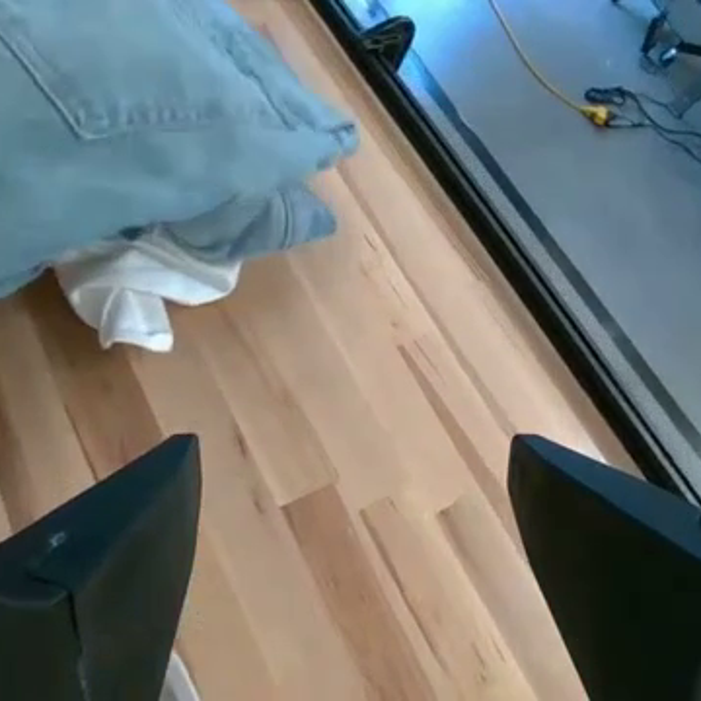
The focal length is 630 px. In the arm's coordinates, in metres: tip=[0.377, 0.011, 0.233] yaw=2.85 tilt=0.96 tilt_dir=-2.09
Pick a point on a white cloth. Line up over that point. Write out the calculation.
White cloth: at (133, 302)
Where the gripper would land: (173, 647)
Gap right in the picture ≈ -0.047 m
Gap up in the picture ≈ 0.158 m
Picture right, in the arm's axes = (cos(yaw), sin(yaw)) = (cos(2.85), sin(2.85)) = (-0.958, 0.287)
Picture up, in the arm's axes = (-sin(yaw), cos(yaw)) = (-0.287, -0.958)
Move = gap right · picture right + gap up · picture up = -0.047 · (-0.958, 0.287) + 0.158 · (-0.287, -0.958) = (0.000, -0.165) m
Target = tip + move = (0.377, 0.011) + (0.000, -0.165) = (0.377, -0.154) m
Length of the move = √(0.000² + (-0.165)²) = 0.165 m
Lined up before moving (within 0.02 m)? 0.165 ≥ 0.02, so no
